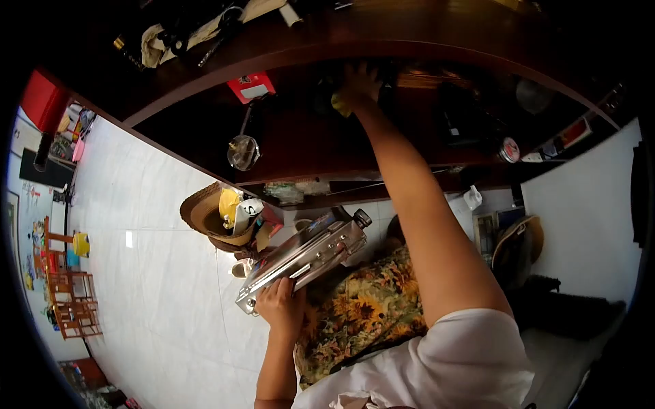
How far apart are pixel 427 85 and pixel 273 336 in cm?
66.2

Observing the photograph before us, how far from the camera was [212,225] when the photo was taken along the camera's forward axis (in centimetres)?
64.2

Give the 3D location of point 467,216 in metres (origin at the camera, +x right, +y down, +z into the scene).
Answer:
(0.615, 0.104, 0.776)

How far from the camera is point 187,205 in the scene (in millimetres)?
629

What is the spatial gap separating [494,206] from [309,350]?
38.53 inches

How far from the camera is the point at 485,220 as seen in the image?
75.4 cm

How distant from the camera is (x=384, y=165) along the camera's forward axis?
1.115ft

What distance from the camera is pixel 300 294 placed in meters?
0.34

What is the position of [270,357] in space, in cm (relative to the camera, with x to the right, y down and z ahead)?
(-11.0, 31.1, 29.6)

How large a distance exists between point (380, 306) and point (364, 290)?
0.05m

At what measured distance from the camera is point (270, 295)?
314 millimetres

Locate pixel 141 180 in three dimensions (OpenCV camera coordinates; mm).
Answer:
(-1342, -95, 1055)

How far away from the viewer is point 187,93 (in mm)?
157

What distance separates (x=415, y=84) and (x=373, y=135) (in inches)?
9.20

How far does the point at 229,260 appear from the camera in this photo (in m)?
0.94

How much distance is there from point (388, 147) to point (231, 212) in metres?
0.55

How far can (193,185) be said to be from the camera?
100.5 cm
